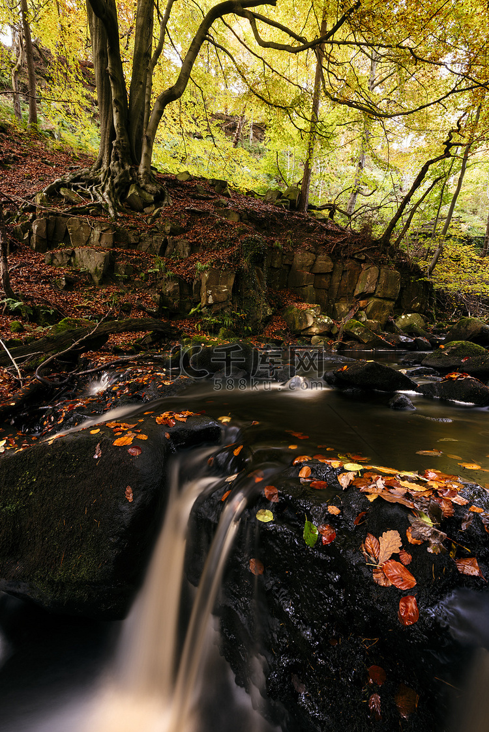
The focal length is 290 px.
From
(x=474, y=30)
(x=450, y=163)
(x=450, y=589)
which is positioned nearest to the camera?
(x=450, y=589)

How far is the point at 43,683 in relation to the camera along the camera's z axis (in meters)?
2.12

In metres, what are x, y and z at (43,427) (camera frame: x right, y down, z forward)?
(-3.09, 0.95, 4.47)

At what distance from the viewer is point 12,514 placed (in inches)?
97.3

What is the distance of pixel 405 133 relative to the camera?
40.6ft

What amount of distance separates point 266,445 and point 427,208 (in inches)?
658

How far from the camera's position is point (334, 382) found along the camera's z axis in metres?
6.29

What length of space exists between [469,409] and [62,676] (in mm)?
6099

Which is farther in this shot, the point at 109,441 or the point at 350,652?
the point at 109,441

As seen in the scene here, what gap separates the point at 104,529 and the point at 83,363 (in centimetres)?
470

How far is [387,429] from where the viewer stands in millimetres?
4023

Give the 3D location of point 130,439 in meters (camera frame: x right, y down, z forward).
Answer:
(-1.11, 0.71, 2.84)

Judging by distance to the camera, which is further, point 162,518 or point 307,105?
point 307,105

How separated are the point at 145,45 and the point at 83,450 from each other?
47.8 ft

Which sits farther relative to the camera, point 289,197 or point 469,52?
point 289,197

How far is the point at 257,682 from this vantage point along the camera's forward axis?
190 cm

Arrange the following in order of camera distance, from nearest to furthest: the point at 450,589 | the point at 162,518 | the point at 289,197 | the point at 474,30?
1. the point at 450,589
2. the point at 162,518
3. the point at 474,30
4. the point at 289,197

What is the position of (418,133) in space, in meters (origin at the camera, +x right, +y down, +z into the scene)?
(7.05, -9.43, 11.80)

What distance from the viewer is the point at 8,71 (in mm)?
15898

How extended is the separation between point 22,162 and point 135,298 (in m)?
9.85

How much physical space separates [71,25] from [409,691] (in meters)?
22.3

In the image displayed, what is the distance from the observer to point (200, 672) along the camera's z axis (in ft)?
7.15

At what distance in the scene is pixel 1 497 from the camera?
2541 millimetres
